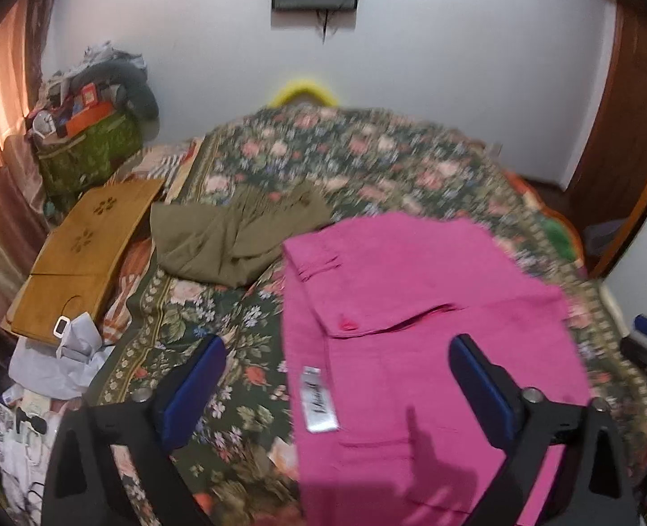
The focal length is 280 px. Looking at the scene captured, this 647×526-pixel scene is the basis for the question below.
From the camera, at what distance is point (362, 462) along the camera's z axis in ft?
0.446

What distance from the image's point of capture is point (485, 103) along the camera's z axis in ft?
4.189

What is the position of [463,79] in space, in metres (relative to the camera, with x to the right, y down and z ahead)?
(0.790, -1.061, 1.173)

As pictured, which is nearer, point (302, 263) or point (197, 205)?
point (302, 263)

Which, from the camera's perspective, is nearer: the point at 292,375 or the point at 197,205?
the point at 292,375

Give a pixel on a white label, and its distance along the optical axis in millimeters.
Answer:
[321, 399], 178 millimeters

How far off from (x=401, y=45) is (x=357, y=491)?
1.616 meters

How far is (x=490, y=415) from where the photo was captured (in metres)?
0.066

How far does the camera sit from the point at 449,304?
0.262 meters

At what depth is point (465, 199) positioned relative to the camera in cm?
48.5

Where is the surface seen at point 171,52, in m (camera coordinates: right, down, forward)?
(-0.821, -1.098, 0.964)

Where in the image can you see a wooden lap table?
(85, 249)

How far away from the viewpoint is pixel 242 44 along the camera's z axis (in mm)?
1016

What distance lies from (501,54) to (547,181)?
123.6cm

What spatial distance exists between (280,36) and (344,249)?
4.312ft

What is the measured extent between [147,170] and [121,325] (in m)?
0.563

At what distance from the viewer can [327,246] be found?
1.092 feet

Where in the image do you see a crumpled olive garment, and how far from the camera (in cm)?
(238,235), 44.4 cm

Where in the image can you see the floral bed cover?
(359, 149)

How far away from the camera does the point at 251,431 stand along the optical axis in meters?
0.169

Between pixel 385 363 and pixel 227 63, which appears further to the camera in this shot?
pixel 227 63
